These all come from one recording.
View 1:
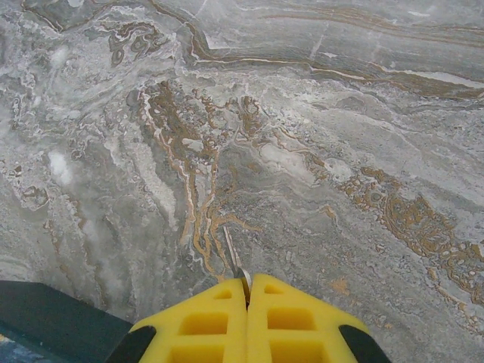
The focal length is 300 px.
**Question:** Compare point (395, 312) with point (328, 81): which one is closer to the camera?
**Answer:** Point (395, 312) is closer.

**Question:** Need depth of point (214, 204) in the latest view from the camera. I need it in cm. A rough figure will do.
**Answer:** That's 18 cm.

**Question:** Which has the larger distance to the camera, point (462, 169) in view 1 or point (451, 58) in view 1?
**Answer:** I think point (451, 58) in view 1.

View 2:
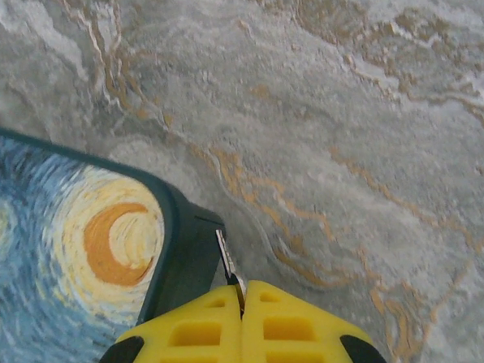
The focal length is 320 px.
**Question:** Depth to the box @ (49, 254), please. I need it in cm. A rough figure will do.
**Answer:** Roughly 9 cm.

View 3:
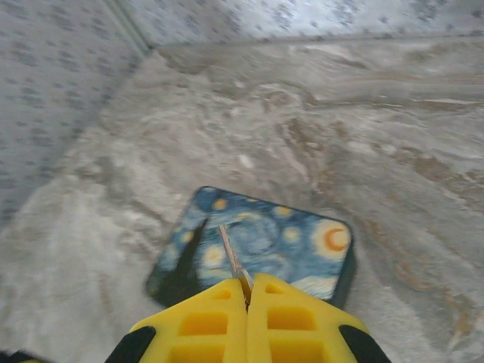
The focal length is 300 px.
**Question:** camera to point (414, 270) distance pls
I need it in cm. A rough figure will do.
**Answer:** Estimated at 27 cm.

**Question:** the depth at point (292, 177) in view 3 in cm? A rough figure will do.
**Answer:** Around 38 cm.

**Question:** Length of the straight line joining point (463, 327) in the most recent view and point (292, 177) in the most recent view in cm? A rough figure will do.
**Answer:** It comes to 22 cm.

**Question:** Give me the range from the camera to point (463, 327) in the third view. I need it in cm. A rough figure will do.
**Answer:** It's roughly 24 cm from the lens.

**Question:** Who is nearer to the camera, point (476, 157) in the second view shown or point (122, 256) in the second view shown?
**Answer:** Point (122, 256) in the second view shown is closest.

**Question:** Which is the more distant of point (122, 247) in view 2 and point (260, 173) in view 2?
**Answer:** Farther: point (260, 173) in view 2

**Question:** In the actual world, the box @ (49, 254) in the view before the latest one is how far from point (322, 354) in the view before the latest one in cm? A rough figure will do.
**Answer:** Just about 8 cm.

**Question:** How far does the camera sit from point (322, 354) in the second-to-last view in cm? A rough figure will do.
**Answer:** That's 6 cm.

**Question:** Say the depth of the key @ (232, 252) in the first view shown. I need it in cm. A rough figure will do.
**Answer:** Somewhere near 17 cm.

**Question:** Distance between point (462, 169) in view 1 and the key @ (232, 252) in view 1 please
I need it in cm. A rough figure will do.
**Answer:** 14 cm

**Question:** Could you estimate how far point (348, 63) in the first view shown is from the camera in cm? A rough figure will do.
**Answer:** The camera is 20 cm from point (348, 63) in the first view shown.

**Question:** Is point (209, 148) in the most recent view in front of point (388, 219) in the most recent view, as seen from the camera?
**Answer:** Nope.

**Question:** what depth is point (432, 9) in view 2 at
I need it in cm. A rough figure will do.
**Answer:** Point (432, 9) in view 2 sits about 15 cm away.

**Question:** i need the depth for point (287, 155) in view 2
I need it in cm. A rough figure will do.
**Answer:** Looks like 15 cm.

